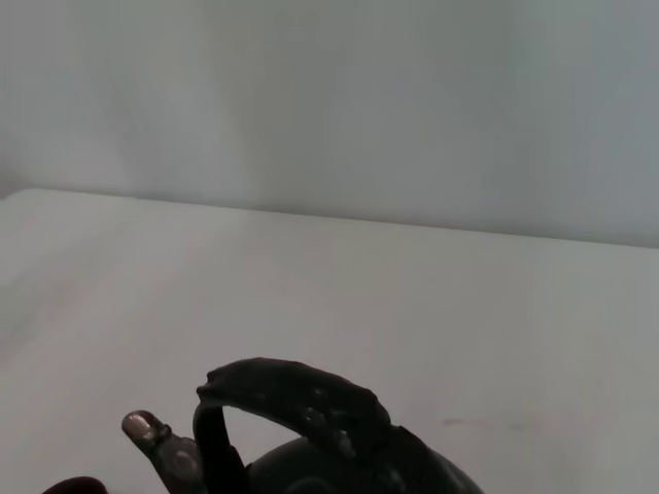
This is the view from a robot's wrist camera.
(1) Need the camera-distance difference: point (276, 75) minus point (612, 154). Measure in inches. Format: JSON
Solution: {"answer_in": 4}
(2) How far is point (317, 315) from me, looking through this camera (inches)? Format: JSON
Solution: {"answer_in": 18}
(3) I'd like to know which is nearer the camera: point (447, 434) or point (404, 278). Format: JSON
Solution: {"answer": "point (447, 434)"}
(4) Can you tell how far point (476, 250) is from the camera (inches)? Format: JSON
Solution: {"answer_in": 19}
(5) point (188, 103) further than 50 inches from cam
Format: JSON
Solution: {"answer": false}
